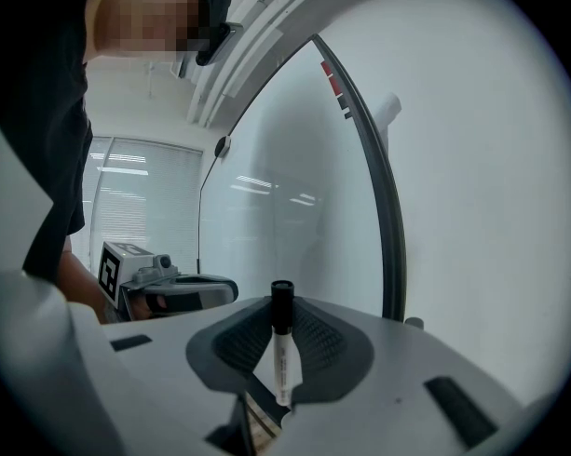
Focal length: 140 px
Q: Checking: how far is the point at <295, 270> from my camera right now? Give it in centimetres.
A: 20.8 cm
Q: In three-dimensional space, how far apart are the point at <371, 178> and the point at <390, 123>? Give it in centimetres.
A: 8.9 cm
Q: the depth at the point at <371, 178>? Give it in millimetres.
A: 129 mm
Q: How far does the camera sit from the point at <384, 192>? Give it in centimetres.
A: 11.9 cm
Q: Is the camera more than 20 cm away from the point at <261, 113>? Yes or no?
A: Yes
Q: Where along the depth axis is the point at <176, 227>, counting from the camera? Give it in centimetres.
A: 118.6 cm
